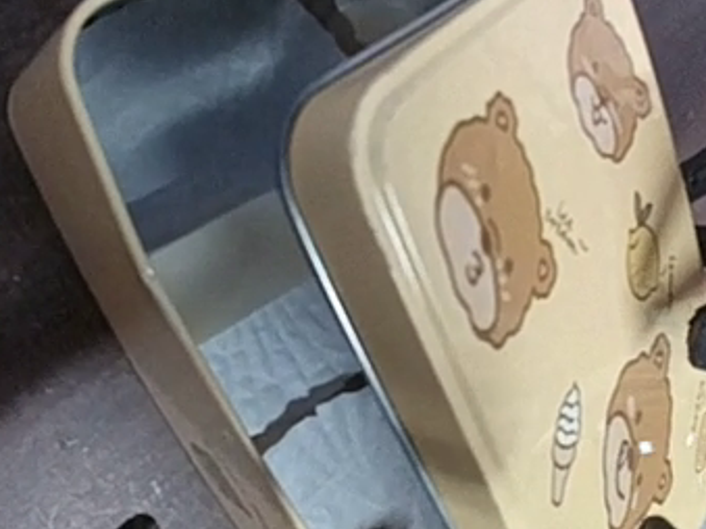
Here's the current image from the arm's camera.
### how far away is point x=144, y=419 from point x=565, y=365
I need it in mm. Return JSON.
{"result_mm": 91}

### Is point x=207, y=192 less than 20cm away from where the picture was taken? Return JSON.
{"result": true}

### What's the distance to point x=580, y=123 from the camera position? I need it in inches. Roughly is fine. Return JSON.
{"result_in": 5}

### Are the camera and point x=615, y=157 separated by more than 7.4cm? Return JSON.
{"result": true}

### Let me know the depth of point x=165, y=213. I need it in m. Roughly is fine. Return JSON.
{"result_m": 0.14}

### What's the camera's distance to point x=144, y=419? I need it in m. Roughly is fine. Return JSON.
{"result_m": 0.15}

